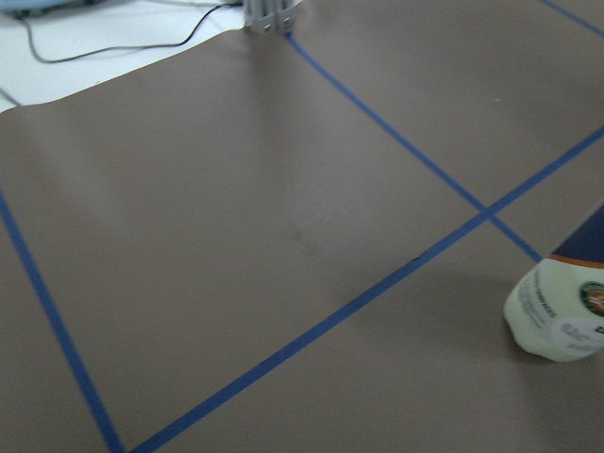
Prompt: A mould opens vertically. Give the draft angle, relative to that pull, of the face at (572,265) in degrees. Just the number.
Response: 2

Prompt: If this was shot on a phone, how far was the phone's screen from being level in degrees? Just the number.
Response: 32

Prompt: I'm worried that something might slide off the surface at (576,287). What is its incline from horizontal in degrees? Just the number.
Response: 88

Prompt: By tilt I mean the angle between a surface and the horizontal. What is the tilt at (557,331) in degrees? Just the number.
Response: 88

